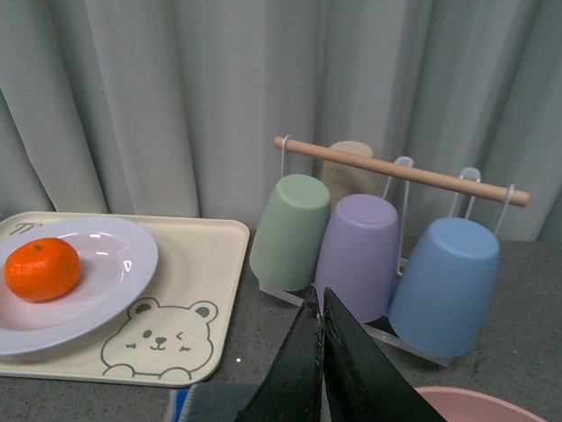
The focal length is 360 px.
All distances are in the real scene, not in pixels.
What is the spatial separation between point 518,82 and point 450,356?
383 mm

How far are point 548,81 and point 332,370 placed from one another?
53.6 centimetres

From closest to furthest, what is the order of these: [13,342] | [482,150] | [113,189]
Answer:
[13,342]
[482,150]
[113,189]

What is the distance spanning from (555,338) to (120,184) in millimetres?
599

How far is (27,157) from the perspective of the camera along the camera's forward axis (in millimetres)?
512

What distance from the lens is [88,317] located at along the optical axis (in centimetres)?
38.1

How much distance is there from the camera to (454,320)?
11.10 inches

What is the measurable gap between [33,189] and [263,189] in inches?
14.03

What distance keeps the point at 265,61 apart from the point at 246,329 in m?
0.31

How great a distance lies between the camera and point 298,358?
7.1cm

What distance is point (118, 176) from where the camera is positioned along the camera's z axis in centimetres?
53.7

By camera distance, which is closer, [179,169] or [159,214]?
[179,169]

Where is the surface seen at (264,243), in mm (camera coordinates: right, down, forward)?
(-16, 33, 360)

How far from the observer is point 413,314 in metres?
0.30

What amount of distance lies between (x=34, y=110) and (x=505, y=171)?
0.65 m

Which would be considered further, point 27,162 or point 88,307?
point 27,162

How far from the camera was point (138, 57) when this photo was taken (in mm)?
413

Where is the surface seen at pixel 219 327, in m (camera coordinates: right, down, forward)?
(-0.069, 0.130, 0.397)

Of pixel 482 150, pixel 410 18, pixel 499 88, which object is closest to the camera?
pixel 410 18

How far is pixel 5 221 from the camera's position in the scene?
555 millimetres

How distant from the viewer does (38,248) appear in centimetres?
40.9

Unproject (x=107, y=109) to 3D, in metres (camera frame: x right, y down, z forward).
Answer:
(-0.232, -0.136, 0.477)
